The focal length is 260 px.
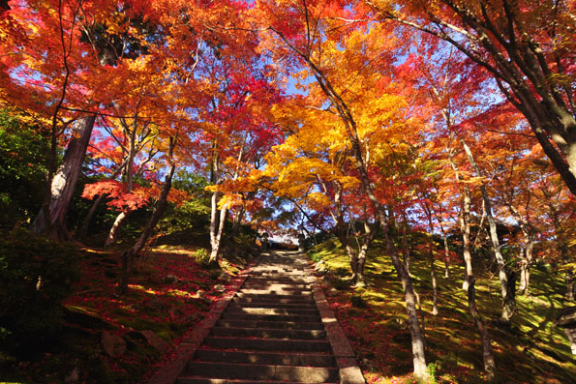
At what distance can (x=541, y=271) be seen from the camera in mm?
19407

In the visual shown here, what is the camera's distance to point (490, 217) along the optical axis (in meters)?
10.3

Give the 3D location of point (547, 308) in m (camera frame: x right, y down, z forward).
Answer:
(13.57, 6.10, 13.74)

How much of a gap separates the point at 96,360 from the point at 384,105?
32.6 ft

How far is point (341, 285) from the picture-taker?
34.6 feet

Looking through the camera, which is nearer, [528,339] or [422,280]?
[528,339]

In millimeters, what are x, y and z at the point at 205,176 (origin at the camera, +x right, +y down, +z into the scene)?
(-6857, -1278, 20986)

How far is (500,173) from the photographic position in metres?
11.1

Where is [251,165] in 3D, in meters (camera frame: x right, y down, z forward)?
(-1.97, -1.37, 13.37)

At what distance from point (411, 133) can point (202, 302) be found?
9640 millimetres

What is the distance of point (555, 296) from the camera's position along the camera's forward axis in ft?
50.8

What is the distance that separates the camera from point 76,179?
9639 mm

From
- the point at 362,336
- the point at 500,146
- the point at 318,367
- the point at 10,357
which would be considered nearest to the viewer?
the point at 10,357

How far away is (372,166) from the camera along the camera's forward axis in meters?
11.2

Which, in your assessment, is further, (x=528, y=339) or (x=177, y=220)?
(x=177, y=220)

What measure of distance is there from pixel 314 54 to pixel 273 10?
212cm

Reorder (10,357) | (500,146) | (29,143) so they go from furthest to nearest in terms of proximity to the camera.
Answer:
(500,146)
(29,143)
(10,357)

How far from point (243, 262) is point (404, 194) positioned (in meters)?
10.6

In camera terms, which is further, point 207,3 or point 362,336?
point 207,3

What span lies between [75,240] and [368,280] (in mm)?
12699

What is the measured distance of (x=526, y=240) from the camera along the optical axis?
12.6 m

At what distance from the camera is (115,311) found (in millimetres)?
5958

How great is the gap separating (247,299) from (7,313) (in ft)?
21.3
